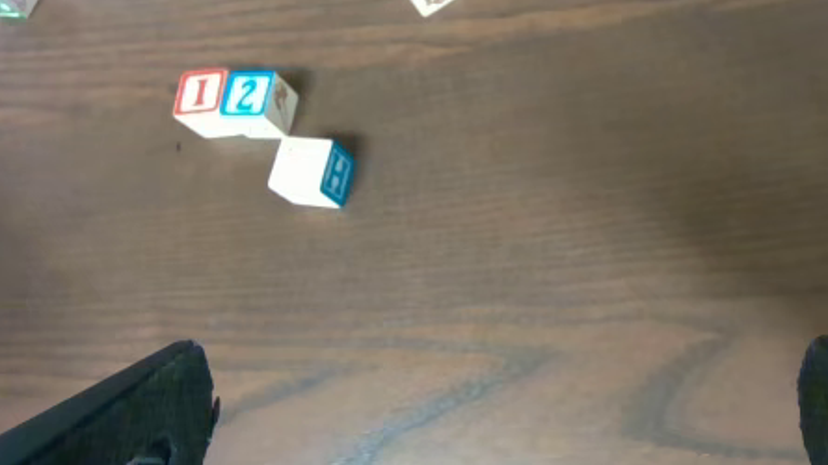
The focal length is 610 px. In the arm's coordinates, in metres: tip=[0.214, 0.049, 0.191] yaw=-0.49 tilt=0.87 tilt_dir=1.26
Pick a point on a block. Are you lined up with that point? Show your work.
Block: at (309, 179)
Where the gripper would land if lowered straight down: (587, 420)
Gap right in the picture: about -0.136 m
Gap up in the picture: about 0.115 m
Picture right, in the arm's axes = (cos(yaw), sin(yaw)) = (cos(-0.49), sin(-0.49)) = (0.882, -0.471)
Picture up, in the arm's axes = (-sin(yaw), cos(yaw)) = (0.471, 0.882)
Move = gap right * picture right + gap up * picture up = -0.136 * (0.882, -0.471) + 0.115 * (0.471, 0.882) = (-0.066, 0.165) m
Target = tip + move = (0.214, 0.049) + (-0.066, 0.165) = (0.148, 0.214) m
Length of the move = sqrt((-0.066)^2 + 0.165^2) = 0.178 m
Lined up (within 0.02 m)? 0.178 >= 0.02, so no
